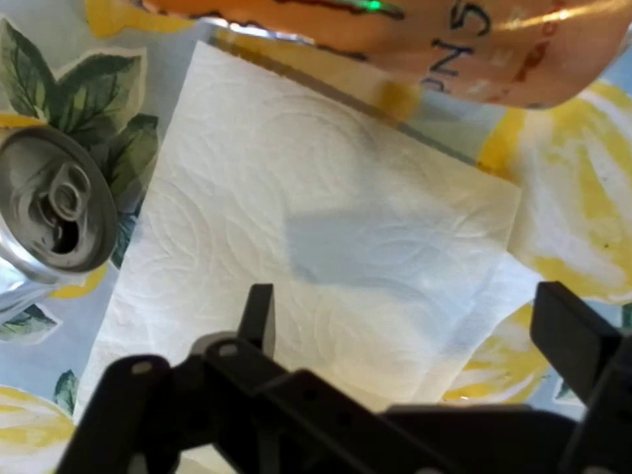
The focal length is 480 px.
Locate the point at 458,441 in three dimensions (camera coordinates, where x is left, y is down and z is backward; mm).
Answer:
(-26, 37, -87)

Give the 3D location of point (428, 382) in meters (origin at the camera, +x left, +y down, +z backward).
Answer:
(-0.048, 0.063, -0.208)

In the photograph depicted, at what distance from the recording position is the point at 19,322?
0.222 metres

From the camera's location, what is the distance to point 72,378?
0.747 ft

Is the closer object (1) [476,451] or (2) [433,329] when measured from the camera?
(1) [476,451]

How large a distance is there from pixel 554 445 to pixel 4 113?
0.706ft

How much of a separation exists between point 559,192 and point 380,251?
69 millimetres

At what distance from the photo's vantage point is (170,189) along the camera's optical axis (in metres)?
0.194

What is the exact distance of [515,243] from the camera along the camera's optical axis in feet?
0.608

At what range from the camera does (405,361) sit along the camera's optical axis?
206 mm

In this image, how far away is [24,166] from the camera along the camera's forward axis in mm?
161

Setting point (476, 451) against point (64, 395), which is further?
point (64, 395)

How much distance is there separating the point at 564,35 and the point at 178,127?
0.437ft

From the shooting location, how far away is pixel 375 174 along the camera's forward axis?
18.4cm

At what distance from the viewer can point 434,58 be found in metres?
0.121

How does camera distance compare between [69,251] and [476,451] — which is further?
[69,251]

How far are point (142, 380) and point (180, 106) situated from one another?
0.116 meters

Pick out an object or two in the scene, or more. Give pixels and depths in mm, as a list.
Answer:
- paper towel (301,205): 190 mm
